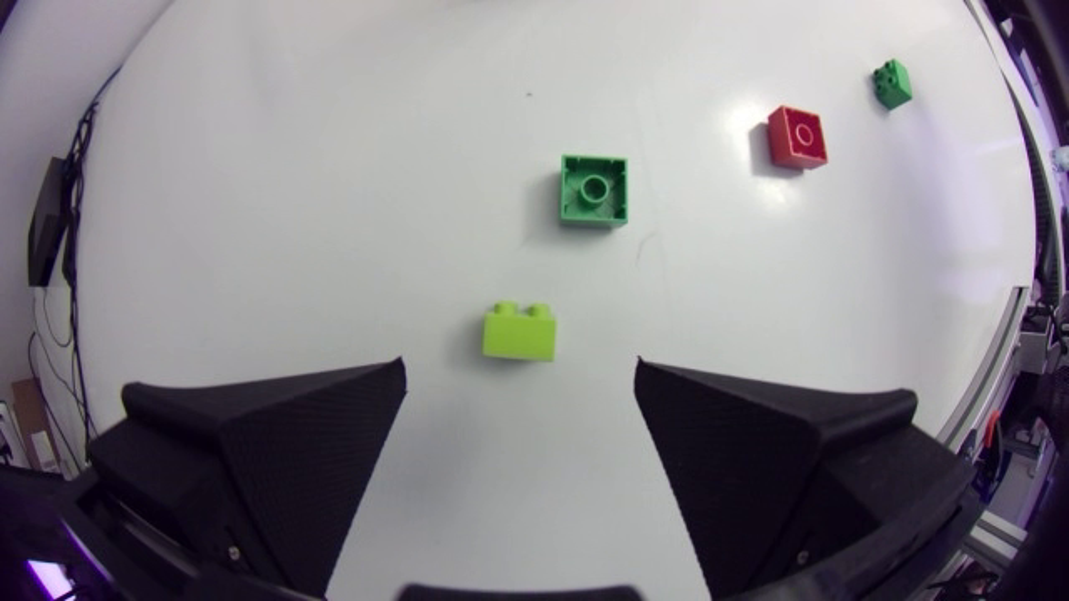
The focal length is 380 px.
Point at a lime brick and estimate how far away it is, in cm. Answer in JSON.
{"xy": [521, 334], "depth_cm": 16.2}
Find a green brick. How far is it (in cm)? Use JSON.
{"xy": [595, 191], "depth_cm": 18.1}
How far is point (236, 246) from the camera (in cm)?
21.0
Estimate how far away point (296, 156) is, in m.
0.207
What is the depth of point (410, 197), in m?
0.200
